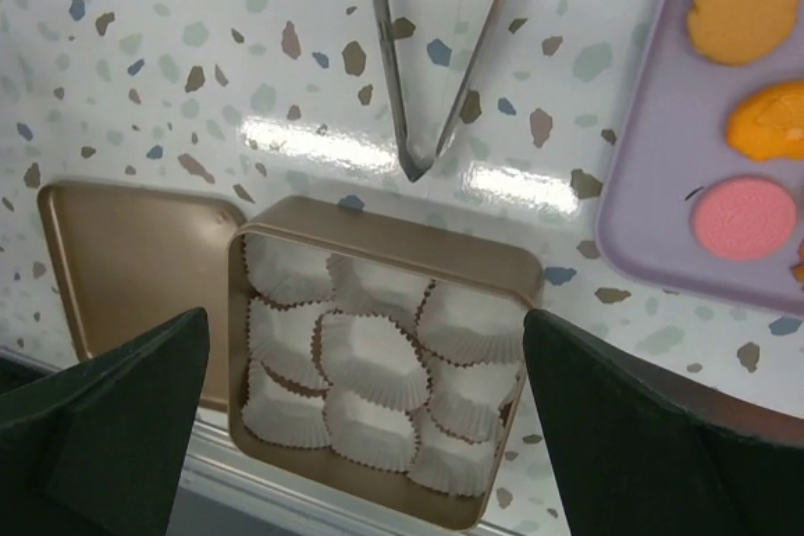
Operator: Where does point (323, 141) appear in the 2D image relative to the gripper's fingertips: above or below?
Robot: Above
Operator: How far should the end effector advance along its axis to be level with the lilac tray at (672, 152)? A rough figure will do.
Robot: 135 mm
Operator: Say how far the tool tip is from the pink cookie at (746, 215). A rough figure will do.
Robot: 230 mm
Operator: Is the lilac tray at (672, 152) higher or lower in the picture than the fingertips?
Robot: Higher
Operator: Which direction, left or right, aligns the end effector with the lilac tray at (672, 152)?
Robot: Right
